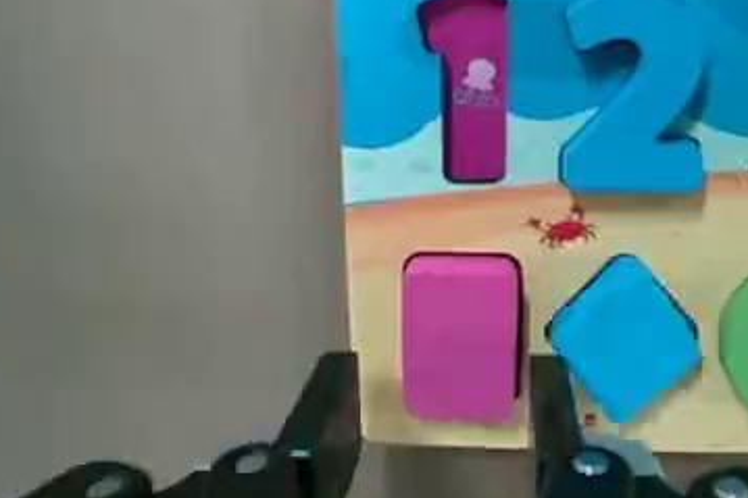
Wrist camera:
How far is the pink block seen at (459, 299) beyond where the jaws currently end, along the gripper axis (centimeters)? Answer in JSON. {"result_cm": 0.7}
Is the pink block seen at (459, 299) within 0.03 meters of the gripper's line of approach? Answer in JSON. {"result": true}
